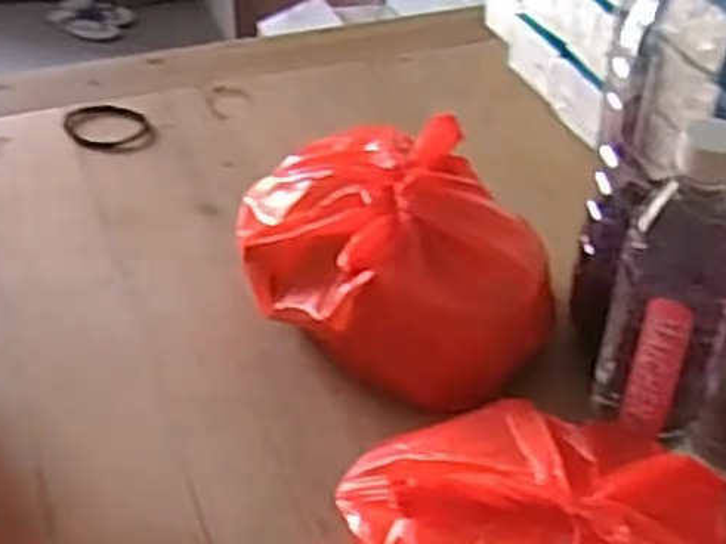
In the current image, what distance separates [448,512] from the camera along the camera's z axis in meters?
0.49

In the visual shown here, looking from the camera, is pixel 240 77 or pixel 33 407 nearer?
pixel 33 407

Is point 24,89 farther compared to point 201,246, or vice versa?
point 24,89

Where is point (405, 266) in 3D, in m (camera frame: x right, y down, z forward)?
(0.026, -0.003, 0.613)

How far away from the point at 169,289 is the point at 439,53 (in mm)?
422

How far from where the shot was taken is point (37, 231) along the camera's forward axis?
0.78m

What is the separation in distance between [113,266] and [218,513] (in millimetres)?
239

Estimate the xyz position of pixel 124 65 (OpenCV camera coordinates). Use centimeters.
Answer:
(-22.5, -19.5, 98.0)

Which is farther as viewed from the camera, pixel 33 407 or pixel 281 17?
pixel 281 17

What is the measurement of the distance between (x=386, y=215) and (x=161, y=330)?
0.18 metres

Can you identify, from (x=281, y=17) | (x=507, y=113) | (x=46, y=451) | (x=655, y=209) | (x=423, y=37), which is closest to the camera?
(x=655, y=209)

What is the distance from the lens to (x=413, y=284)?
612mm

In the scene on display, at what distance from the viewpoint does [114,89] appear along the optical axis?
0.94 metres

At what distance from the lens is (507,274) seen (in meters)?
0.62

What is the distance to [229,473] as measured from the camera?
1.997ft

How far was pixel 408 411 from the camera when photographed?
2.115 feet

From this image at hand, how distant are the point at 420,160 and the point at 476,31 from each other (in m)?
0.41

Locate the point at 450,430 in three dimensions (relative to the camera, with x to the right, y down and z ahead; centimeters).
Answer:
(4.9, 8.8, 57.2)

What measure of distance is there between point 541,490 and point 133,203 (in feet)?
1.47

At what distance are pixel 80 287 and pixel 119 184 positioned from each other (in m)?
0.13

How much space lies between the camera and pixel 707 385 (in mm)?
564

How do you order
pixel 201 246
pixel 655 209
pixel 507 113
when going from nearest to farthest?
pixel 655 209, pixel 201 246, pixel 507 113

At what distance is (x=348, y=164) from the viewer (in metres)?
0.67
